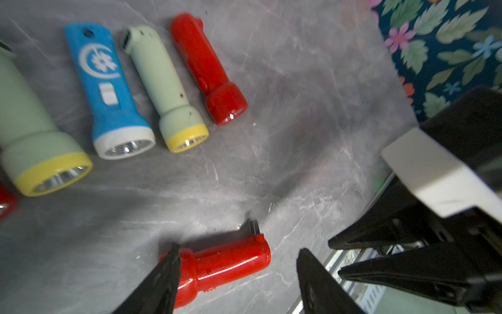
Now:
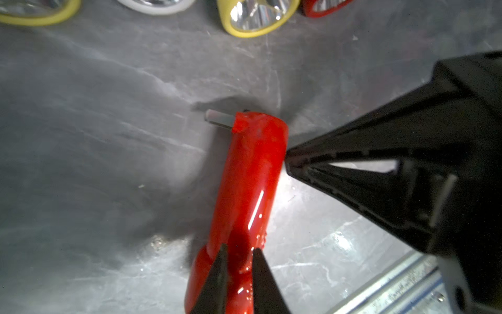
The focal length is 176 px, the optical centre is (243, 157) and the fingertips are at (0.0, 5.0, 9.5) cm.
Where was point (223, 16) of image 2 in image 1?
[171, 150]
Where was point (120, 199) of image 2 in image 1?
[125, 270]
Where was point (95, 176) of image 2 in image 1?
[108, 260]
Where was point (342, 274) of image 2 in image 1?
[293, 275]
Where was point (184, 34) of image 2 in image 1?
[150, 159]
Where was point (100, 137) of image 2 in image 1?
[108, 235]
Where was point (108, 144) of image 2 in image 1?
[114, 237]
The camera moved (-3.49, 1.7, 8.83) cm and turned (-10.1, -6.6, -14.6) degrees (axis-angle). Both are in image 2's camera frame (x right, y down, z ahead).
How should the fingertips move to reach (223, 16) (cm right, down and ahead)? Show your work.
In image 1: (171, 150)
Lens distortion: small, but non-square pixels can throw off triangulation
Estimated depth ≈ 9.8 cm
Right of the camera ≈ -1.1 cm
Down from the camera ≈ -7.4 cm
Offset = (right, down, depth) - fingertips = (-1.1, -7.4, 9.8) - (0.0, 5.0, 9.5) = (-1.1, -12.4, 0.3) cm
Between the fingers? no
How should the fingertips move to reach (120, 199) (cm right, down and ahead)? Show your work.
In image 1: (125, 270)
Lens distortion: small, but non-square pixels can throw off triangulation
Estimated depth ≈ 10.9 cm
Right of the camera ≈ -7.6 cm
Down from the camera ≈ 2.4 cm
Offset = (right, down, depth) - fingertips = (-7.6, 2.4, 10.9) - (0.0, 5.0, 9.5) = (-7.6, -2.6, 1.4) cm
Between the fingers? no
